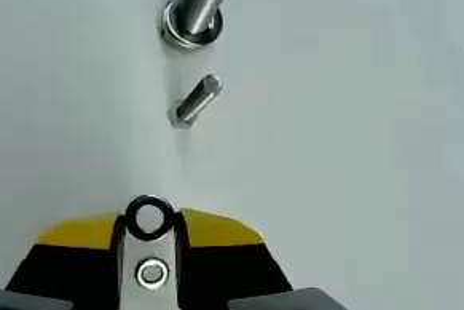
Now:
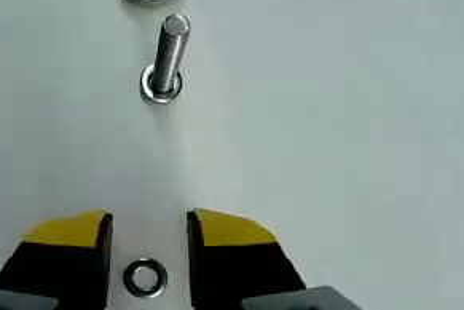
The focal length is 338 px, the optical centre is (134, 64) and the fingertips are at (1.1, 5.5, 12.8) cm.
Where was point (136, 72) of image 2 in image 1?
[165, 104]
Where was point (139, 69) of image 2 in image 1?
[169, 102]
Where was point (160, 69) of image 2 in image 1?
[188, 107]
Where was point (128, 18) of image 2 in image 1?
[163, 55]
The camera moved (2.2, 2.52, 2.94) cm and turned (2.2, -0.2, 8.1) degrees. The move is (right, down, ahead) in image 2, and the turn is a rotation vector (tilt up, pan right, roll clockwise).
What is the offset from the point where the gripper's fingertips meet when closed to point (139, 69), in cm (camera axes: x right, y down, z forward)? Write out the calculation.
Match in image 1: (169, 102)
Lens distortion: small
With the camera's turn undone = (169, 102) rotated by (-2.2, 0.2, -8.1) degrees = (176, 110)
Shift in y = 110 − 69 = 41 px
Pixels from centre = 110 − 64 = 46 px
Depth = (focal length × move down − pixels from centre × move ahead) ÷ shift = (338 × 2.52 − 46 × 2.94) ÷ 41 = (851.76 − 135.24) ÷ 41 = 716.52 ÷ 41 = 17.5 cm
Right of the camera = (x − centre x) × depth ÷ focal length = (139 − 134) × 17.5 ÷ 338 = 0.3 cm
Down from the camera = (y − centre y) × depth ÷ focal length = (69 − 64) × 17.5 ÷ 338 = 0.3 cm
Offset = (right, down, depth) − fingertips = (0.3, 0.3, 17.5) − (1.1, 5.5, 12.8) = (-0.8, -5.2, 4.7) cm
Between the fingers? no
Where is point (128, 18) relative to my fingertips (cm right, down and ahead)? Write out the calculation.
Match in image 1: (163, 55)
Lens distortion: small
With the camera's turn undone = (163, 55) rotated by (-2.2, 0.2, -8.1) degrees = (164, 64)
Shift in y = 64 − 18 = 46 px
Pixels from centre = 64 − 64 = 0 px
Depth = (focal length × move down − pixels from centre × move ahead) ÷ shift = (338 × 2.52 − 0 × 2.94) ÷ 46 = (851.76 − 0) ÷ 46 = 851.76 ÷ 46 = 18.5 cm
Right of the camera = (x − centre x) × depth ÷ focal length = (128 − 134) × 18.5 ÷ 338 = -0.3 cm
Down from the camera = (y − centre y) × depth ÷ focal length = (18 − 64) × 18.5 ÷ 338 = -2.5 cm
Offset = (right, down, depth) − fingertips = (-0.3, -2.5, 18.5) − (1.1, 5.5, 12.8) = (-1.4, -8.0, 5.7) cm
Between the fingers? no
